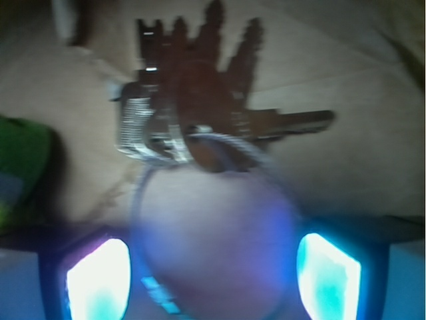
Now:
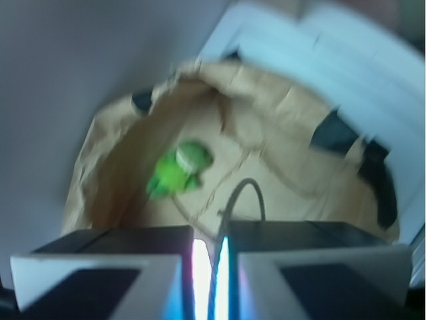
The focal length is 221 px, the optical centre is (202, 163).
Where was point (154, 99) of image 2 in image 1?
out of view
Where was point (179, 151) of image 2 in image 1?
out of view
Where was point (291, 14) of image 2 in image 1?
out of view
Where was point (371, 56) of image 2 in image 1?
out of view
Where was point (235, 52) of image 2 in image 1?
out of view
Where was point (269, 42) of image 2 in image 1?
out of view
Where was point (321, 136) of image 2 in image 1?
moved
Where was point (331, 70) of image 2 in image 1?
out of view
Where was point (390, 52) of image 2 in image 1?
out of view
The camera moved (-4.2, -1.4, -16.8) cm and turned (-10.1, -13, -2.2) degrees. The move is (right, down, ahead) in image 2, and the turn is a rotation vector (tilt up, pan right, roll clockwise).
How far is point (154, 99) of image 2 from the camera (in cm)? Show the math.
Same point in image 1: out of view, so can't triangulate
Estimated depth ≈ 14.4 cm
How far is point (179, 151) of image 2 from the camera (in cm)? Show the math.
Same point in image 1: out of view, so can't triangulate
Estimated depth ≈ 24.6 cm
